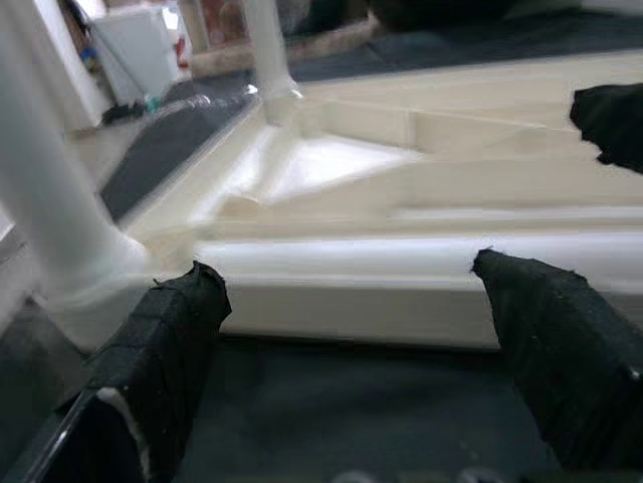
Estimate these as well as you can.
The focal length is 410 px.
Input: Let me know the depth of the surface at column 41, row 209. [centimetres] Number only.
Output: 15.5
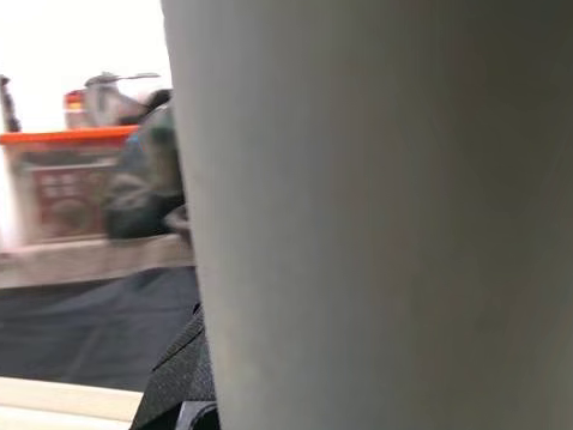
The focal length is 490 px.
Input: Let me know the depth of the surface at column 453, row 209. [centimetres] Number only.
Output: 4.3
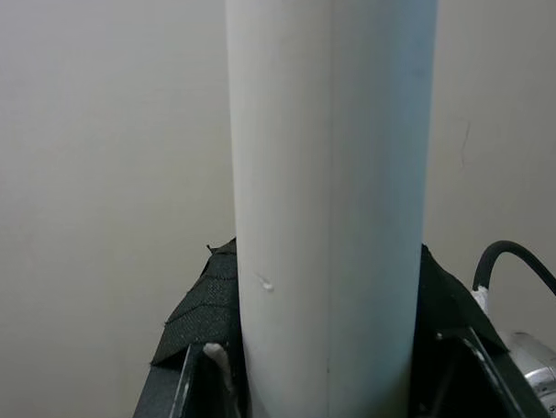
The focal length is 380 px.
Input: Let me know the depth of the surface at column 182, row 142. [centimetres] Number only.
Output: 43.4
